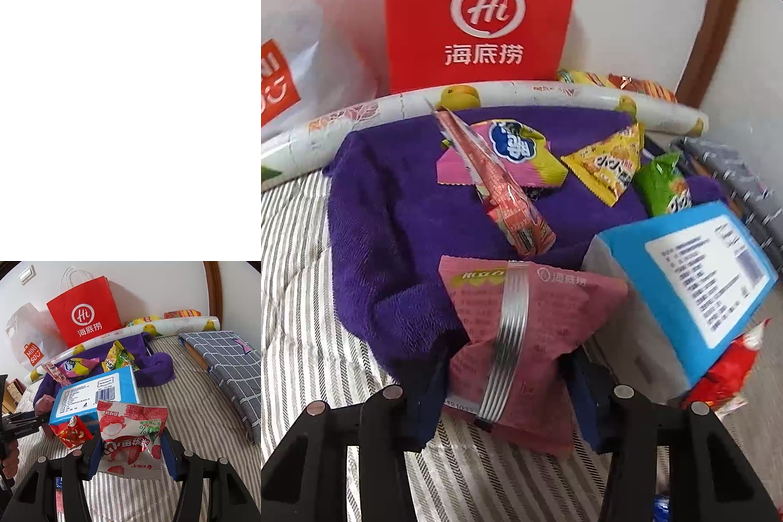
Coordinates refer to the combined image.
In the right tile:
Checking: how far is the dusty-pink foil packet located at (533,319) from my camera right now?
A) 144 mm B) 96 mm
B
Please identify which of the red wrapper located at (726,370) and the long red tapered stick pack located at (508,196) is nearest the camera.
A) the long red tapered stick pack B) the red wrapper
B
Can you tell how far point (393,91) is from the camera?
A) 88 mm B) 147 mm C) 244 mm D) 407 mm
C
